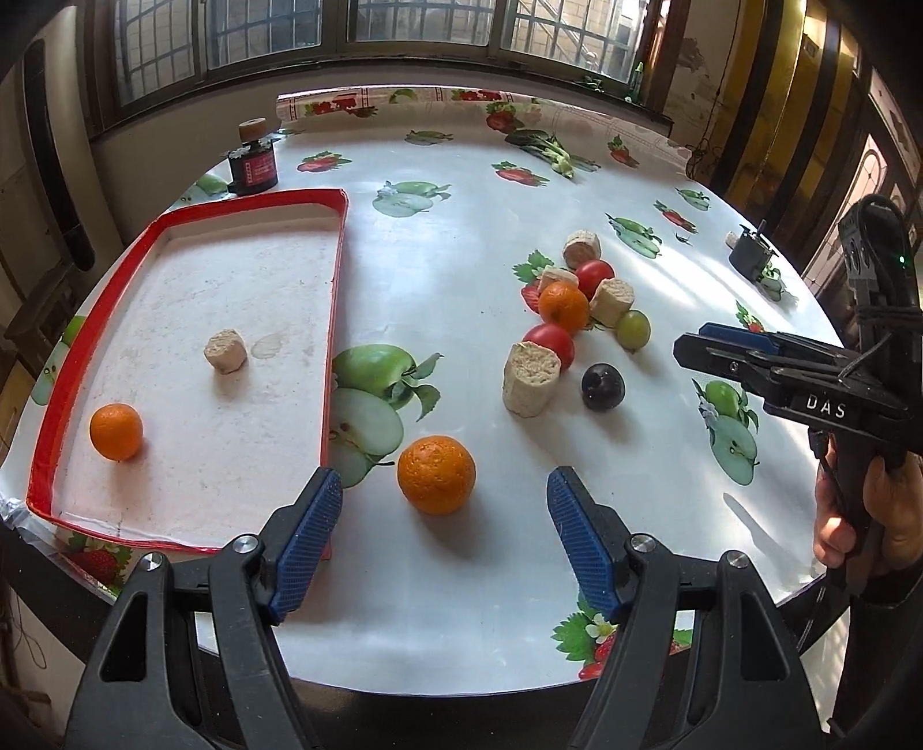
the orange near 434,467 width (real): 3.5 cm.
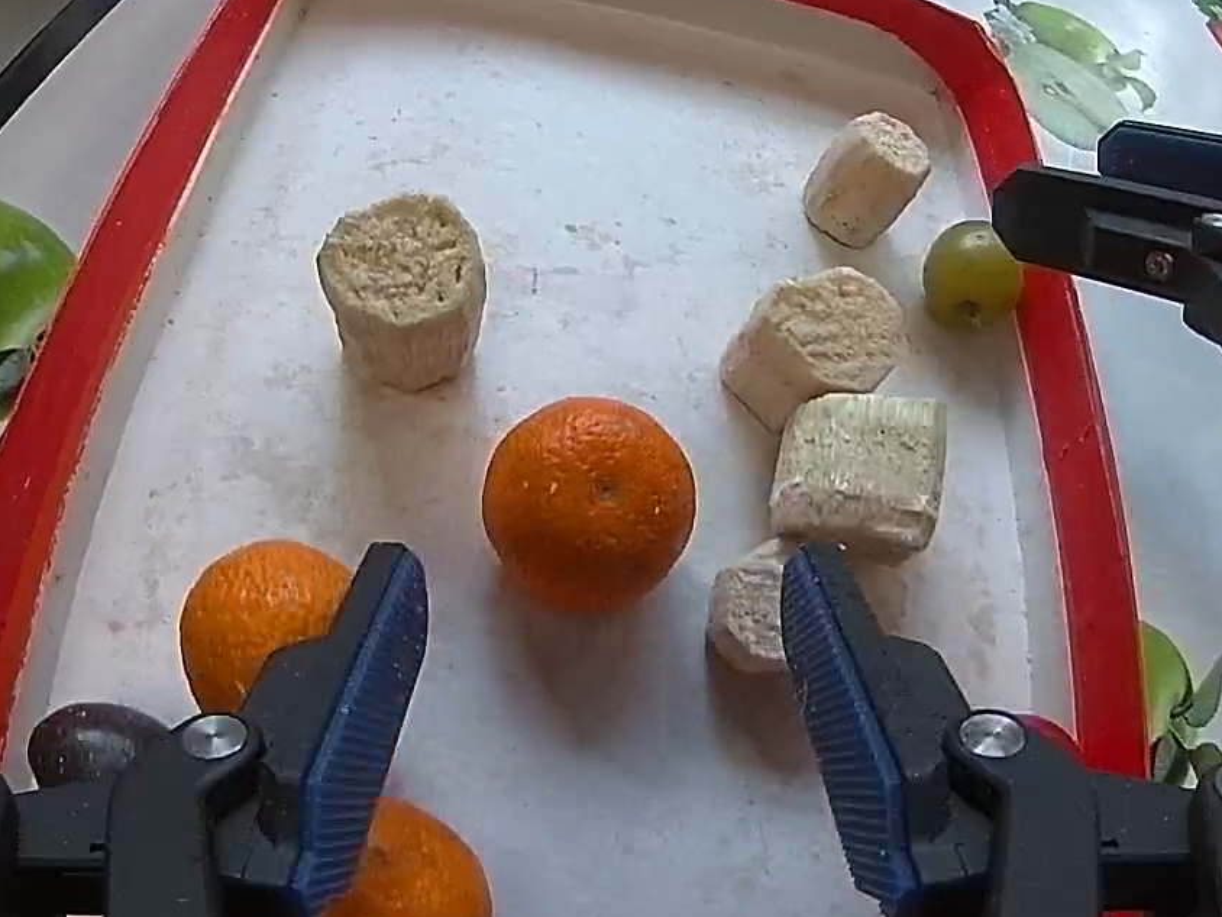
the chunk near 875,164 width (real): 2.3 cm.
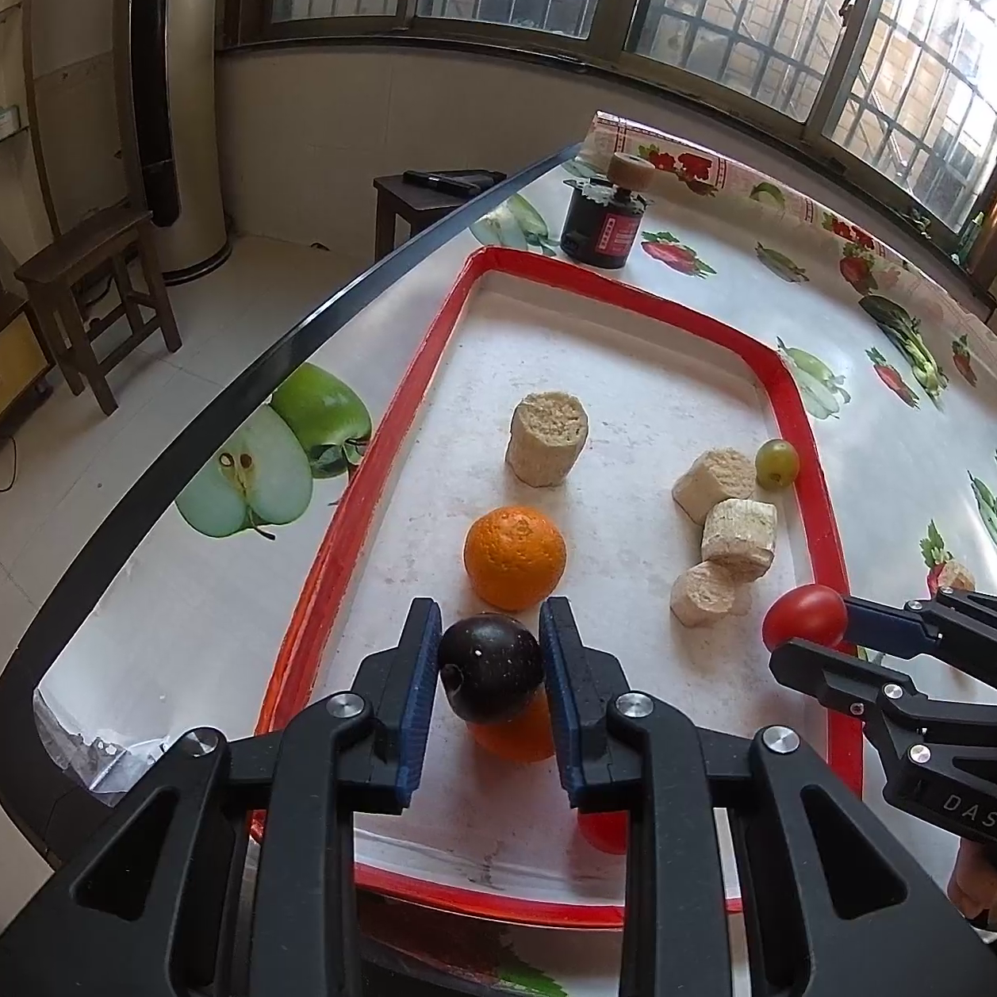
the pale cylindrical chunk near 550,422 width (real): 2.8 cm.
